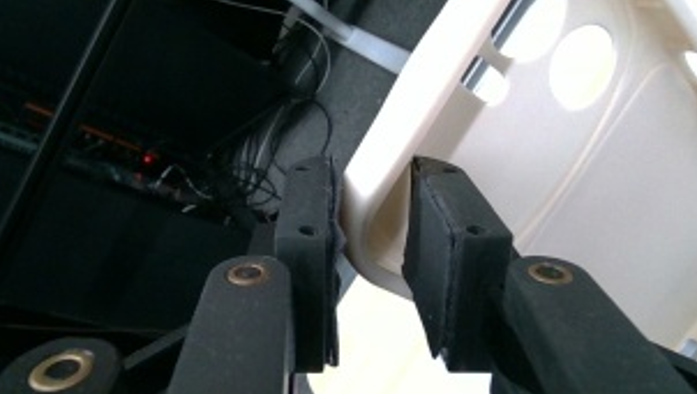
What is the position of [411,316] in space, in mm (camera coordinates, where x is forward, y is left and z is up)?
(311, -39, -74)

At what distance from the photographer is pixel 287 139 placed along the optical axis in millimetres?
1619

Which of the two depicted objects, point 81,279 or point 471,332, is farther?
point 81,279

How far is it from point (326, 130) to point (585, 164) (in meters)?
1.375

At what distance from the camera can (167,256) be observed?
4.143 ft

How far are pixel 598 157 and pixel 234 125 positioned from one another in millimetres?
1629

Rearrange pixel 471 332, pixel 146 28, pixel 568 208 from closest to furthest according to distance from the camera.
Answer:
pixel 471 332 < pixel 568 208 < pixel 146 28

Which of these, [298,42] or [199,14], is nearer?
[199,14]

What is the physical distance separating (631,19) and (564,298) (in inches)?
2.86

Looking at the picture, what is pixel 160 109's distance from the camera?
1.546 metres

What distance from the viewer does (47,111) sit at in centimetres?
148.5

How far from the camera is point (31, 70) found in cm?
139.5

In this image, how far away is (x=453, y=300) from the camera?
7.9 centimetres

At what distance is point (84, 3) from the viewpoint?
1237mm

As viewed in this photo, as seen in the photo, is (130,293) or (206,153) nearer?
(130,293)

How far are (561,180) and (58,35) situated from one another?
1.501 metres

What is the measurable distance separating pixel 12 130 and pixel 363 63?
1.046 metres

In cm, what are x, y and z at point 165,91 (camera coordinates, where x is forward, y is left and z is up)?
(149.0, 55.1, 31.9)

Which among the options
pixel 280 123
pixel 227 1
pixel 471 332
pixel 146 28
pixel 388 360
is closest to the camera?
pixel 471 332

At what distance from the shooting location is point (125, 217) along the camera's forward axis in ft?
3.949

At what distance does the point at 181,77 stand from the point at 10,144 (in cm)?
52.4

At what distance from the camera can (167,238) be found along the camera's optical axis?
1.265m

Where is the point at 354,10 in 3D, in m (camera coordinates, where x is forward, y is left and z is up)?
(1.606, -0.018, 0.600)
